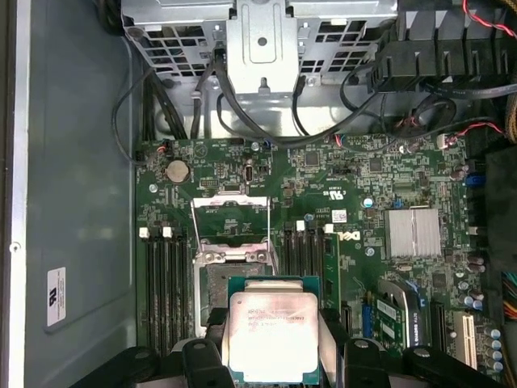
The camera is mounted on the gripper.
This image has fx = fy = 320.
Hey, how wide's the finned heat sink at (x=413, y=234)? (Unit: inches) 1.8 inches
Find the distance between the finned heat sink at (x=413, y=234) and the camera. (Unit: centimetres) 27.8 centimetres
